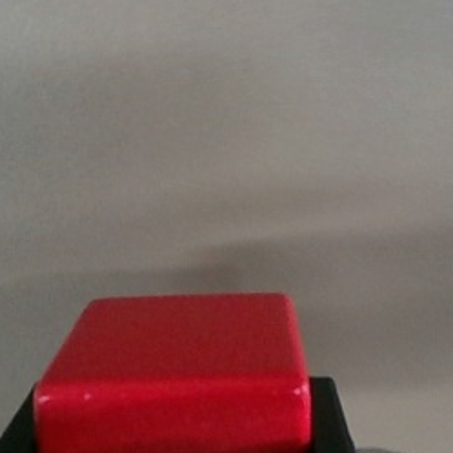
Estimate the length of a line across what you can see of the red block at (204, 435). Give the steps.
Actual span: about 4.8 cm
Endpoints: (39, 435), (310, 435)
Apparent span = 310 - 39 = 271 px
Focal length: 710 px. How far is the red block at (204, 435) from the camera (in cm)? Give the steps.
Distance from the camera = focal length * actual span / apparent span = 710 * 4.8 / 271 = 12.6 cm
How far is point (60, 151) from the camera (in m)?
0.20
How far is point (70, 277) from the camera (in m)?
0.21
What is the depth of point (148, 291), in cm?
21.2
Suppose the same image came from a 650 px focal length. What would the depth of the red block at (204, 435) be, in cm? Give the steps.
Distance from the camera = focal length * actual span / apparent span = 650 * 4.8 / 271 = 11.5 cm
